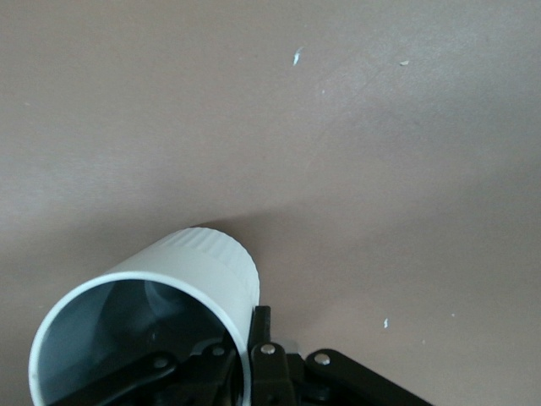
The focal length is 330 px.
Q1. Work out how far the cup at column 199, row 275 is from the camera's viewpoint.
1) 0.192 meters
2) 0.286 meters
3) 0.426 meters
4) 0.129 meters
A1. 4)

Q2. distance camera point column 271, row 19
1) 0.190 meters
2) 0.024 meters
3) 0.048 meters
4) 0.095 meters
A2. 1)

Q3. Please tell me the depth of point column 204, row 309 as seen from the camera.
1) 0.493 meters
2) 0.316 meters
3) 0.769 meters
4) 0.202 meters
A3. 4)

